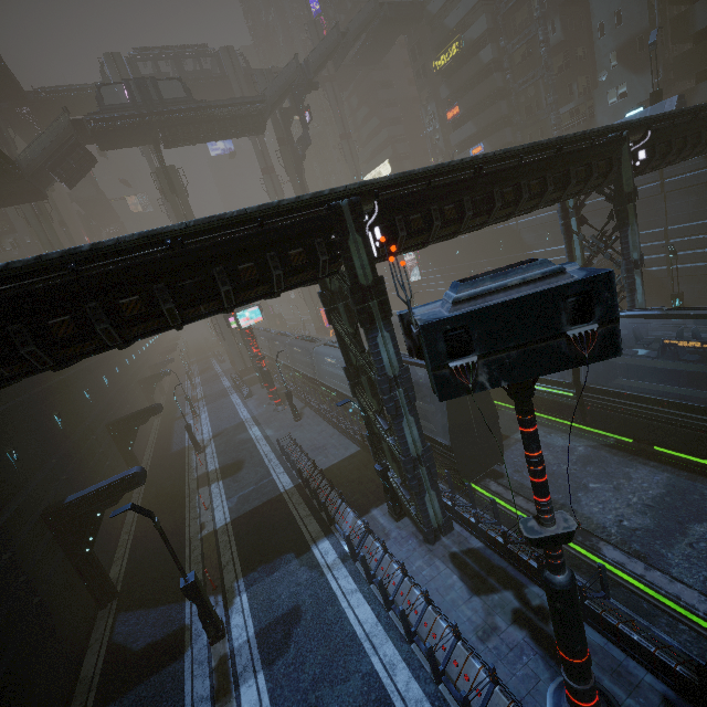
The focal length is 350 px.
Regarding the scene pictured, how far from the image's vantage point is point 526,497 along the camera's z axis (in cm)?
1406

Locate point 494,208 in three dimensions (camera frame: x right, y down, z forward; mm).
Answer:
(4753, -4902, 11930)

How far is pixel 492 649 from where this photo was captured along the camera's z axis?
9188mm

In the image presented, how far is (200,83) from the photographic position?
2084 inches

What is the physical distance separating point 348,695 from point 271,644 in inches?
124

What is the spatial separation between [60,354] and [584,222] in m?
22.0

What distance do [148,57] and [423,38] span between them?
128 feet

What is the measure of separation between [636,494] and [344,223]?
14777mm

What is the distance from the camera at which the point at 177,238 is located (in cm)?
834

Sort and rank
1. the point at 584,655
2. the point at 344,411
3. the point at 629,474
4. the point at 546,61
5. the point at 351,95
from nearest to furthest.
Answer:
the point at 584,655
the point at 629,474
the point at 344,411
the point at 546,61
the point at 351,95

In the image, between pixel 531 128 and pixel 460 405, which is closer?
pixel 460 405

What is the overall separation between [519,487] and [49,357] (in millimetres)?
17095

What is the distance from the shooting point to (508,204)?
12523 mm

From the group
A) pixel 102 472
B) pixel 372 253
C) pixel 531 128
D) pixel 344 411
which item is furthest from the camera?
pixel 531 128

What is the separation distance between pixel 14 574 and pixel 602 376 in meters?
23.7

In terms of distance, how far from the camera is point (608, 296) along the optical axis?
15.4 ft

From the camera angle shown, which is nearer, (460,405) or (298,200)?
(298,200)

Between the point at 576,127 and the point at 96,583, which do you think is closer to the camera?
the point at 96,583

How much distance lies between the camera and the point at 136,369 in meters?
43.1

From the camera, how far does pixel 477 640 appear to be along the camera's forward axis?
948 centimetres

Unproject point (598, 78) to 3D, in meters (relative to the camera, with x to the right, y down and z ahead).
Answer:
(24.53, -27.52, 35.44)

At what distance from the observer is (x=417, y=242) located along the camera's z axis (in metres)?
11.4

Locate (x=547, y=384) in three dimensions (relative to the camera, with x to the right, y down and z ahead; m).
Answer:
(9.66, 1.57, 17.61)
